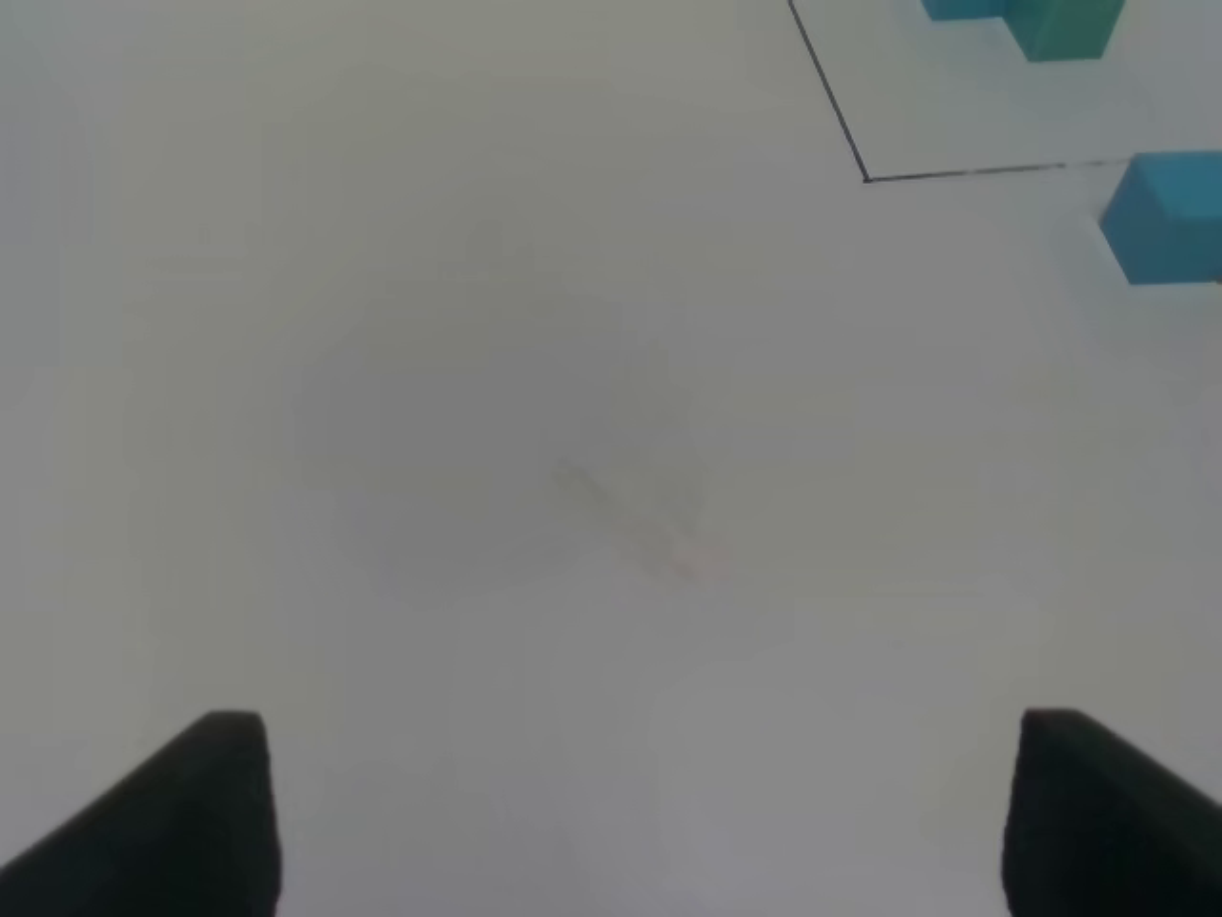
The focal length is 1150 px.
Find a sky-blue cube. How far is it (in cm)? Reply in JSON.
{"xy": [1165, 216], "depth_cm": 48.7}
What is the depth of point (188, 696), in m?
0.357
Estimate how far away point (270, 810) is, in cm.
11.9
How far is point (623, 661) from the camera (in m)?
0.378
